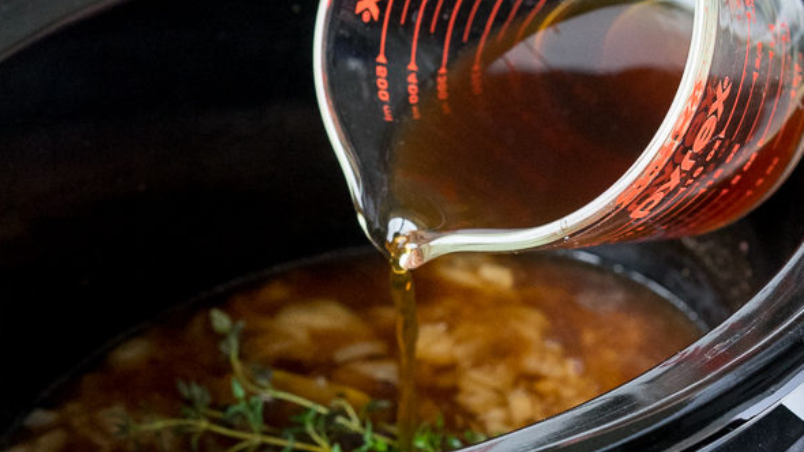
the fresh thyme sprig at (290, 424) depth (from camera):
0.83 m.
the point at (519, 48) depth (from camera):
0.81 m.
the point at (160, 185) depth (from camera):
0.85 m.
the point at (519, 445) depth (from camera):
0.61 m.
the point at (579, 285) depth (from camera):
0.89 m.
dist the fresh thyme sprig at (290, 424) to the point at (160, 185):
0.10 m.
